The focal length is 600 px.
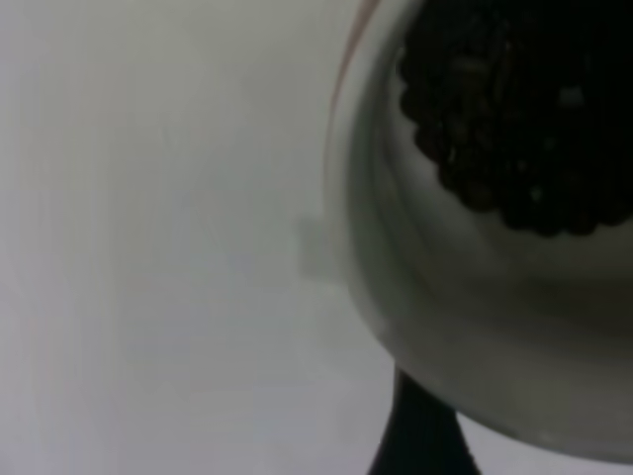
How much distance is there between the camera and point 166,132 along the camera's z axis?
16.3 cm

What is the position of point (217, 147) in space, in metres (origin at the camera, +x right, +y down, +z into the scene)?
(-0.028, -0.026, 0.161)

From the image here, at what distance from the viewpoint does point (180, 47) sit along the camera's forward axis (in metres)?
0.152

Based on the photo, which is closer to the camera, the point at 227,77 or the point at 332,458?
the point at 227,77

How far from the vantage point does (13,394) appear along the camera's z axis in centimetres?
22.6

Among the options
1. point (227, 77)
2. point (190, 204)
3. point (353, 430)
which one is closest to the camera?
point (227, 77)

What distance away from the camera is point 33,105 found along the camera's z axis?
17.0 cm

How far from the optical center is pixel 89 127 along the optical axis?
0.553 ft

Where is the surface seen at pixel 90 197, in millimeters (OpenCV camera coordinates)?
(-68, -14, 179)

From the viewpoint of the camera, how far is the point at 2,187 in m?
0.185

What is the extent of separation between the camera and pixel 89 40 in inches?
6.20

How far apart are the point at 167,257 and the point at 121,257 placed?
0.016 m

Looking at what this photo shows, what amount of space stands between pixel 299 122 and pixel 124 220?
0.064 metres

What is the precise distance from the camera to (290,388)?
0.625 ft

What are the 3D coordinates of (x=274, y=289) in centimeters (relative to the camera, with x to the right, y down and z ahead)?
(-1.4, 1.3, 17.6)

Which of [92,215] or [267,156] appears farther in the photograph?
[92,215]

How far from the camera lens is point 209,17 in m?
0.147

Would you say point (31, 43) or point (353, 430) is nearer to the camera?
point (31, 43)

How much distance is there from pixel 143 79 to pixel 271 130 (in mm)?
36

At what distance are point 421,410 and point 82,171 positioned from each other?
0.124 m

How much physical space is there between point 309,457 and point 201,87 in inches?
4.84

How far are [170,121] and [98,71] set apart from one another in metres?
0.022

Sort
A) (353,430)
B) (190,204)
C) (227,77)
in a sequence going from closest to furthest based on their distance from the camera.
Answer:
(227,77) < (190,204) < (353,430)
